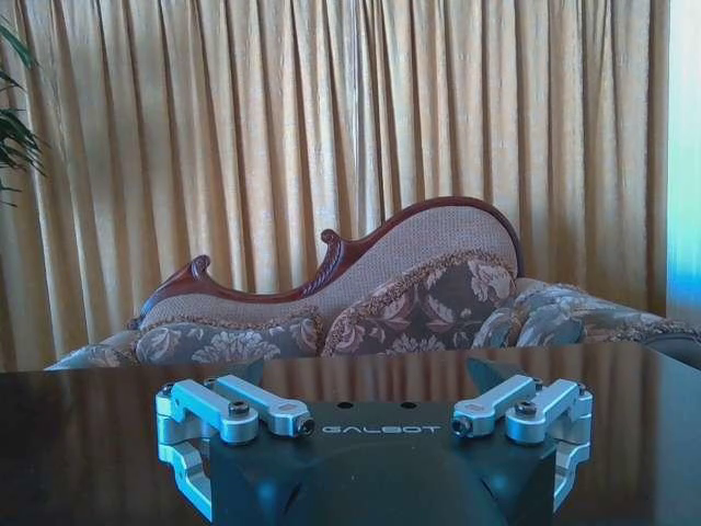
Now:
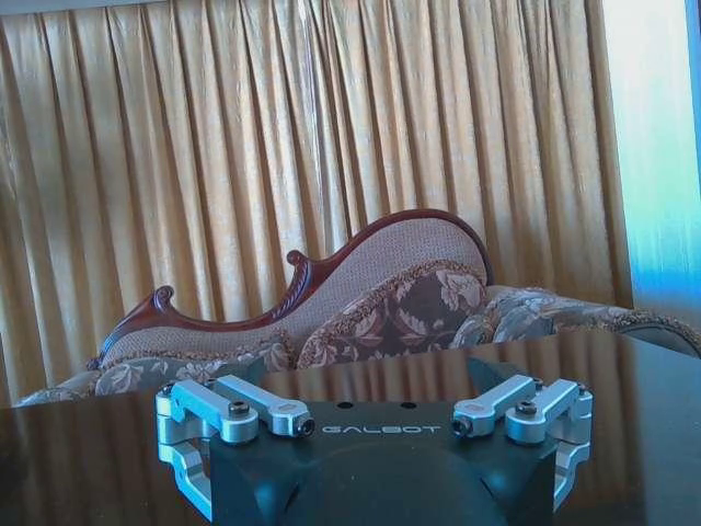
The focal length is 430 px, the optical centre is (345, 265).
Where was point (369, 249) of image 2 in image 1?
[402, 233]
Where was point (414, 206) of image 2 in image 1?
[450, 192]
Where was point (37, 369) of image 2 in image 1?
[80, 324]
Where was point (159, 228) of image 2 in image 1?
[197, 197]
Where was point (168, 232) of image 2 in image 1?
[206, 202]
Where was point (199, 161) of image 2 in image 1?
[240, 133]
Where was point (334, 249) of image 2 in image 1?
[367, 230]
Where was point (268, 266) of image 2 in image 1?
[301, 241]
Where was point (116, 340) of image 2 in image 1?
[155, 303]
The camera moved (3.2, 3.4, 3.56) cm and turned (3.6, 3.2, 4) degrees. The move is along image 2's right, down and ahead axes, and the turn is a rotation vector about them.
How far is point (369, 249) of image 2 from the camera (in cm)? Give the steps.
Same point in image 1: (402, 233)
Lens distortion: small
Without the rotation = (402, 233) rotated by (-3.6, -3.2, -4) degrees = (376, 257)
Disparity in y = 257 − 249 = 8 px, too small to triangulate
Depth by eye ≈ 177.1 cm
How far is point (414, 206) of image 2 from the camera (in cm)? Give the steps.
Same point in image 1: (450, 192)
Lens distortion: small
Without the rotation = (450, 192) rotated by (-3.6, -3.2, -4) degrees = (420, 214)
Disparity in y = 214 − 206 = 8 px, too small to triangulate
Depth by eye ≈ 235.4 cm
